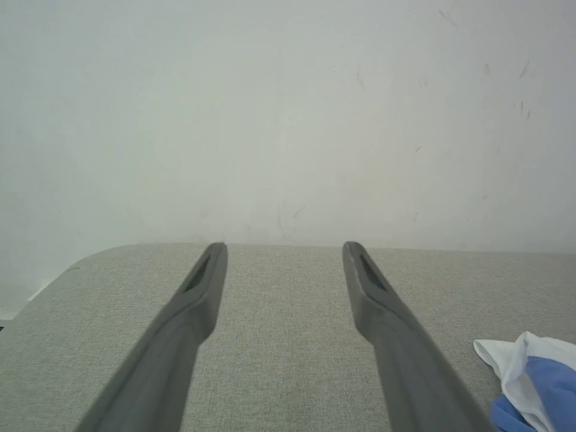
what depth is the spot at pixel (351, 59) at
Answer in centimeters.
44 cm

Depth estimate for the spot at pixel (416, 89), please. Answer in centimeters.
46 cm

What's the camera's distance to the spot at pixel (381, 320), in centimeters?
7 cm

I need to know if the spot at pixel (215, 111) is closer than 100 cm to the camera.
yes

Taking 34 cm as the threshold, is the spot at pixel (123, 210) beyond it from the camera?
yes

